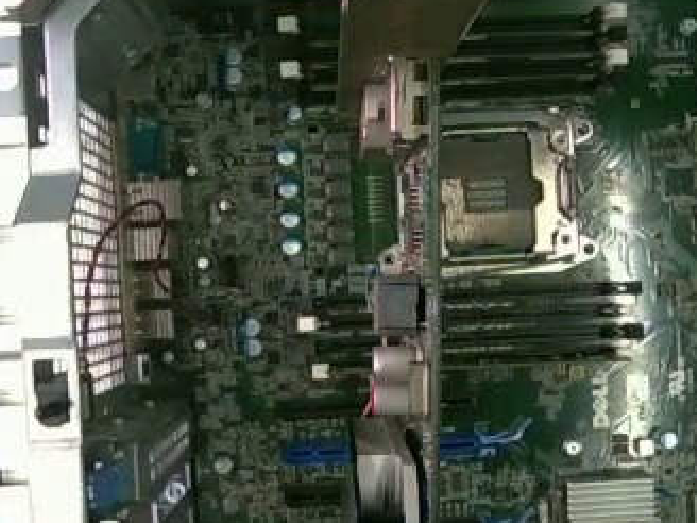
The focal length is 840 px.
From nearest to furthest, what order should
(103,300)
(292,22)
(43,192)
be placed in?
(43,192)
(103,300)
(292,22)

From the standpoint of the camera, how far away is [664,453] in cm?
39.0

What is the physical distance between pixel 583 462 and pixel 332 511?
0.121 metres

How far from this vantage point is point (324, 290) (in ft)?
1.284

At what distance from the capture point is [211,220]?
0.389 m

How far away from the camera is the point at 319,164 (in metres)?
0.393

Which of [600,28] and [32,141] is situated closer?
[32,141]

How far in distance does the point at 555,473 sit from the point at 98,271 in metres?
0.227

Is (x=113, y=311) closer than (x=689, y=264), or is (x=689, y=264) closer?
(x=113, y=311)

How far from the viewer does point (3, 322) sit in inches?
16.18

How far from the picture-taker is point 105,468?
27.7 centimetres

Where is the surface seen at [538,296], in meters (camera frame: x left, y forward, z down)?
(-0.089, 0.391, 0.017)

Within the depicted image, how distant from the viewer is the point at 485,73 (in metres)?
0.394

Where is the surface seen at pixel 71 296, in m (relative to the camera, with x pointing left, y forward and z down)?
(0.080, 0.243, 0.010)

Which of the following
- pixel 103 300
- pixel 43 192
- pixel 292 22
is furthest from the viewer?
pixel 292 22

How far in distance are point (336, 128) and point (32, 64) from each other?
16.0 cm

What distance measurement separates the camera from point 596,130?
1.298 feet

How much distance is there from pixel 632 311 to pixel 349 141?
0.507ft

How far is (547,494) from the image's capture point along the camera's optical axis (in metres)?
0.389

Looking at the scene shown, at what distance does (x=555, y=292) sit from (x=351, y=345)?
0.324 ft

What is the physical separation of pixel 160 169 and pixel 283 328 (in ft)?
0.305

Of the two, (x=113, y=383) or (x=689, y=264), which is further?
(x=689, y=264)

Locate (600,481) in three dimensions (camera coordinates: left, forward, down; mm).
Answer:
(-119, 387, 104)
